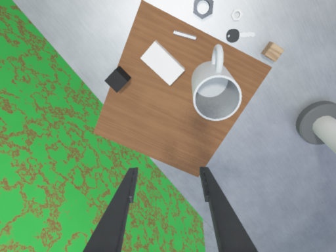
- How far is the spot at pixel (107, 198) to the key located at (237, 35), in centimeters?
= 72.8
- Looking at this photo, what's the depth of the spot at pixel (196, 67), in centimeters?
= 44.5
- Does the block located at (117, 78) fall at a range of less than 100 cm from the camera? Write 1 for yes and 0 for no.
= 1
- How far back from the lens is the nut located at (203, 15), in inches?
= 15.4
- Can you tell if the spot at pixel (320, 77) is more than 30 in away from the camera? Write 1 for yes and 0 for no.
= 0
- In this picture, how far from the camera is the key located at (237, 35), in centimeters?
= 41.3
